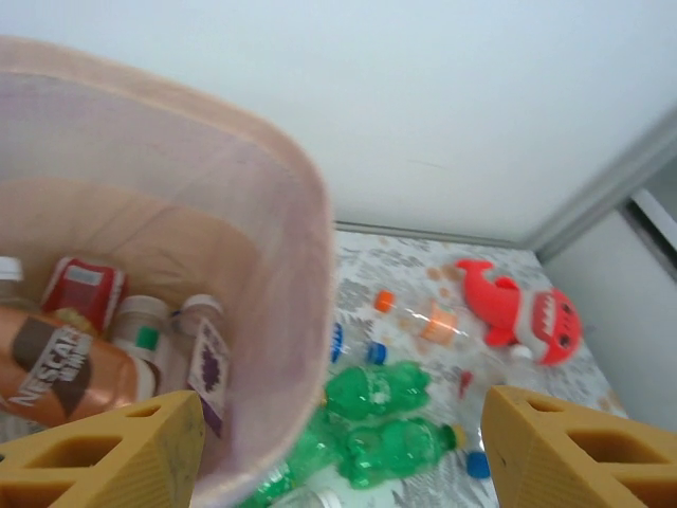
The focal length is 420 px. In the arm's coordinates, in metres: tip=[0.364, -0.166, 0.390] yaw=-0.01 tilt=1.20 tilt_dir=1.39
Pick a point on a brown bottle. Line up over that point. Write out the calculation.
Brown bottle: pixel (58, 376)
Where the gripper would land: (254, 489)
Error right in the picture ≈ -0.101 m
Error up in the picture ≈ 0.068 m
Picture right, in the arm's axes = (cos(yaw), sin(yaw)) = (cos(-0.01), sin(-0.01)) = (1.000, -0.010)
Picture up, in the arm's axes = (-sin(yaw), cos(yaw)) = (0.010, 1.000)
Move = error right × picture right + error up × picture up = -0.101 × (1.000, -0.010) + 0.068 × (0.010, 1.000) = (-0.100, 0.069) m
New position = tip + move = (0.364, -0.166) + (-0.100, 0.069) = (0.264, -0.097) m
Distance to move = √((-0.100)² + 0.069²) = 0.121 m
Lined up already (within 0.02 m)? 0.121 ≥ 0.02, so no
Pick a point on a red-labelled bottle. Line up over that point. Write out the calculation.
Red-labelled bottle: pixel (85, 291)
Where the gripper would land: (254, 489)
Error right in the picture ≈ -0.127 m
Error up in the picture ≈ 0.168 m
Picture right, in the arm's axes = (cos(yaw), sin(yaw)) = (cos(-0.01), sin(-0.01)) = (1.000, -0.010)
Picture up, in the arm's axes = (-sin(yaw), cos(yaw)) = (0.010, 1.000)
Move = error right × picture right + error up × picture up = -0.127 × (1.000, -0.010) + 0.168 × (0.010, 1.000) = (-0.125, 0.169) m
New position = tip + move = (0.364, -0.166) + (-0.125, 0.169) = (0.239, 0.003) m
Distance to move = √((-0.125)² + 0.169²) = 0.210 m
Lined up already (within 0.02 m)? 0.210 ≥ 0.02, so no
